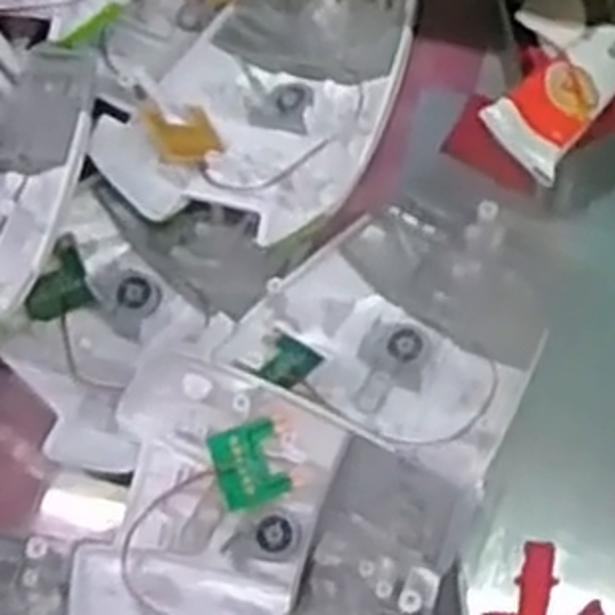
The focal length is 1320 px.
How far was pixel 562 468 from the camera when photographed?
17.23 inches

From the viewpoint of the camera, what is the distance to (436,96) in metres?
0.484

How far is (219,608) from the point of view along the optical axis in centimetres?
42.3

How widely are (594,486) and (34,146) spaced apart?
0.216 metres

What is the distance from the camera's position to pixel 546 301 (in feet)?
1.462

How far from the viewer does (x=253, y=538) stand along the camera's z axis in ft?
1.382

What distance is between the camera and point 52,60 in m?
0.453

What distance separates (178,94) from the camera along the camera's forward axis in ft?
1.536

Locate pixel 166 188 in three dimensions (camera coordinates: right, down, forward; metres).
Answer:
(-0.047, -0.041, 0.459)

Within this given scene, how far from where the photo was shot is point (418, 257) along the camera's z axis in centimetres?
45.7

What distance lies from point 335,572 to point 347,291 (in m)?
0.099

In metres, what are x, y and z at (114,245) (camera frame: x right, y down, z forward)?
(-0.067, -0.022, 0.477)

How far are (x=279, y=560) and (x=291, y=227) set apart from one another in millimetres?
104

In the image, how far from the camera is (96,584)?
0.426 metres

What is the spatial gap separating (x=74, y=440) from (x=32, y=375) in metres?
0.028

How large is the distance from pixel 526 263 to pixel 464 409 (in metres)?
0.057

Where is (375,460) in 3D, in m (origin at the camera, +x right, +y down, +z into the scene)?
(0.021, 0.047, 0.407)

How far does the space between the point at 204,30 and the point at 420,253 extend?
0.115 metres
